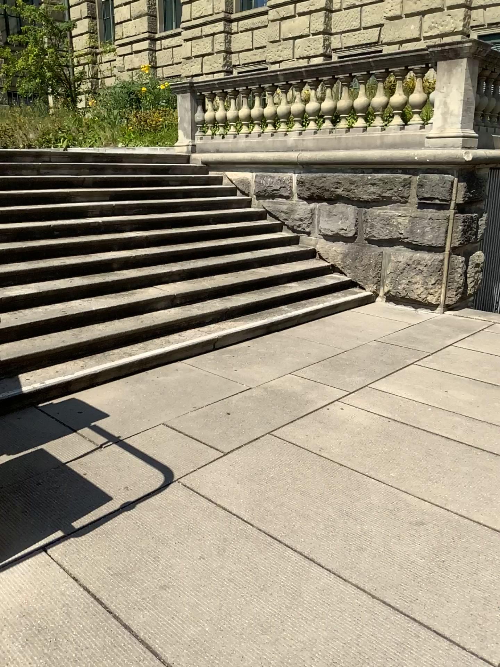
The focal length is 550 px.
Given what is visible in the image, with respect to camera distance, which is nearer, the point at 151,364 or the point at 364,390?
the point at 364,390

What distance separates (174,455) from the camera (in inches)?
124

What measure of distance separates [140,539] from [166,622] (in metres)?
0.50

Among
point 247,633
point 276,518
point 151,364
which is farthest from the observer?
point 151,364

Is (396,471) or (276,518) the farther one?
(396,471)

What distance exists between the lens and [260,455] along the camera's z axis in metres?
3.17

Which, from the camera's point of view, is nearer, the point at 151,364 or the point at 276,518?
the point at 276,518

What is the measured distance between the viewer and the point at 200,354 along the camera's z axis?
4906 mm

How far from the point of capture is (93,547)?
2.38 m

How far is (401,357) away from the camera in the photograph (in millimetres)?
4781

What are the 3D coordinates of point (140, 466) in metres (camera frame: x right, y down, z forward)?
(-0.59, 0.77, 3.04)

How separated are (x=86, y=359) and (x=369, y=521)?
9.05ft

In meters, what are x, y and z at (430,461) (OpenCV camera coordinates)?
(1.02, 0.76, 3.12)

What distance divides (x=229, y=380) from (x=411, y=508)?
1.94 metres

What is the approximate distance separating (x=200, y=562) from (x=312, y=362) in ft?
8.66

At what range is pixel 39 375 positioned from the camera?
4.21 m

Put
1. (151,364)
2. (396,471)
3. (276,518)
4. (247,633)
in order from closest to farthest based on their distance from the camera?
(247,633)
(276,518)
(396,471)
(151,364)

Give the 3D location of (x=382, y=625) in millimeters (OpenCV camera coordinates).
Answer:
(482, 1076, 1993)

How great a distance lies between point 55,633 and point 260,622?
724 mm

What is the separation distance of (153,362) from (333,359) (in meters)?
1.54

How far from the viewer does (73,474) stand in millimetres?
2957

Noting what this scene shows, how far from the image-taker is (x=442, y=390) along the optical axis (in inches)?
161

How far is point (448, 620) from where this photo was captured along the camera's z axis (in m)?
2.02
